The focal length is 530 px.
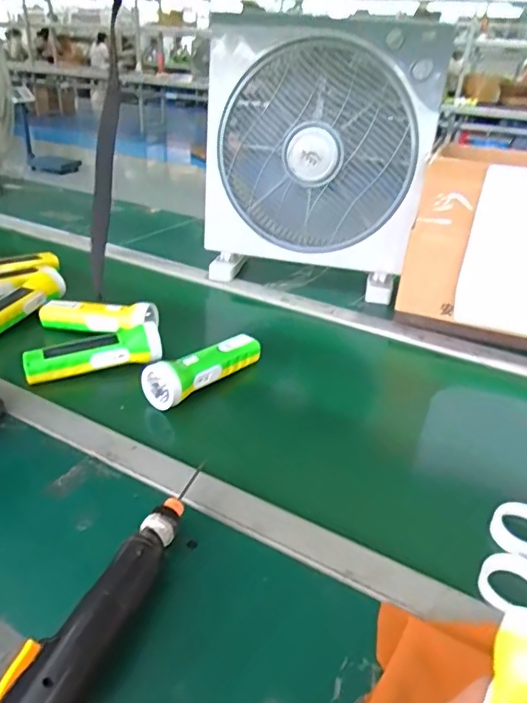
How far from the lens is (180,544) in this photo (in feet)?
1.503

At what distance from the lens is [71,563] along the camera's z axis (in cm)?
44.4

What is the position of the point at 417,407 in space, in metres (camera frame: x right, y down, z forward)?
(0.302, 0.109, 1.037)

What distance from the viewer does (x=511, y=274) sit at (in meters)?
0.747

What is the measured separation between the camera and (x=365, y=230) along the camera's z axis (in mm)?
924

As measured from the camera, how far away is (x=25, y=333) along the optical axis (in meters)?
0.844

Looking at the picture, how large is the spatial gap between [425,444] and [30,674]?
0.691 m

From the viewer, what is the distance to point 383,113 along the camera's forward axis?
84.0cm

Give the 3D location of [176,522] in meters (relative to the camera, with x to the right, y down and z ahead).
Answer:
(-0.075, 0.147, 0.456)

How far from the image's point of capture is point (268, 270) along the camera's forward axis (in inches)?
41.48

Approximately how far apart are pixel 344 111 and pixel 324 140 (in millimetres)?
60

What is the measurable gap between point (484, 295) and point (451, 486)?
314mm

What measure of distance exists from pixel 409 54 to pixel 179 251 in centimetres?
69.5

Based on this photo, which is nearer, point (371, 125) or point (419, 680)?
point (419, 680)

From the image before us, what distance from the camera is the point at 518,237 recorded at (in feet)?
2.378

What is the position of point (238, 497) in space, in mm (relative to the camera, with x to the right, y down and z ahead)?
(-24, 142, 514)

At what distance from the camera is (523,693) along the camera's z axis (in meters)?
0.287

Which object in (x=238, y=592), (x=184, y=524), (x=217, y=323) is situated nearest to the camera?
(x=238, y=592)

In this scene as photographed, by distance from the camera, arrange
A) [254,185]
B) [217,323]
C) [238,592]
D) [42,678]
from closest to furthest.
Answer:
[42,678], [238,592], [254,185], [217,323]

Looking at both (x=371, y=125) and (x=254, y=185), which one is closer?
(x=371, y=125)

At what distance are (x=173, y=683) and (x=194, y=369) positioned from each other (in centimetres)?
35.4

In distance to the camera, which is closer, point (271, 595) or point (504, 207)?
point (271, 595)

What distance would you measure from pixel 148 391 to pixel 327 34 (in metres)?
0.606
